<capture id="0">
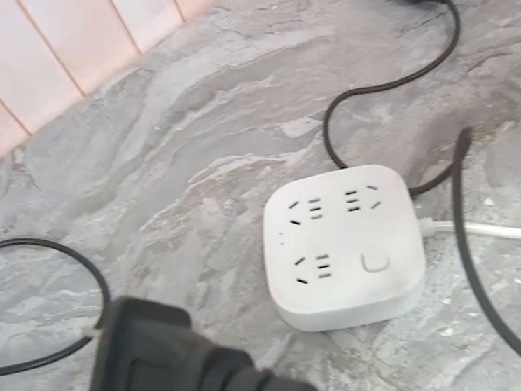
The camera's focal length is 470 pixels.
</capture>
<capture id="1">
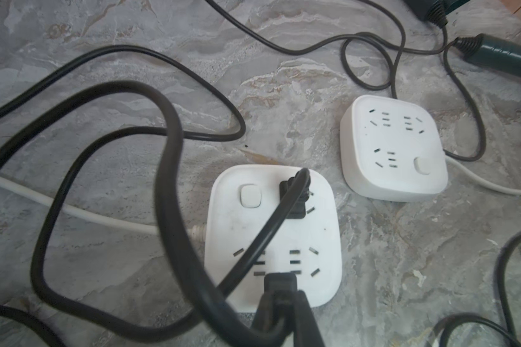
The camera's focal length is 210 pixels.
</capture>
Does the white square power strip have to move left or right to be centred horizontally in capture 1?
Left
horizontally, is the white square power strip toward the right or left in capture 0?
Right
